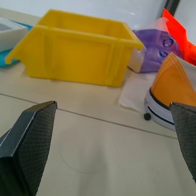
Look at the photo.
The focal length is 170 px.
The estimated depth of the spot at (33,42) from the camera is twenty-three centimetres.
From the spot at (172,69) to the spot at (93,78) it is twelve centimetres.
In the depth comparison of the spot at (175,59) and the spot at (40,136), the closer one is the spot at (40,136).
Along the optical axis, the spot at (93,78) lies beyond the spot at (94,119) by six centimetres.
The camera's distance to the spot at (172,69) comes out to twenty-three centimetres.
The depth of the spot at (163,93) is twenty-three centimetres.
The spot at (163,93) lies at a distance from the spot at (33,42) of about nineteen centimetres.
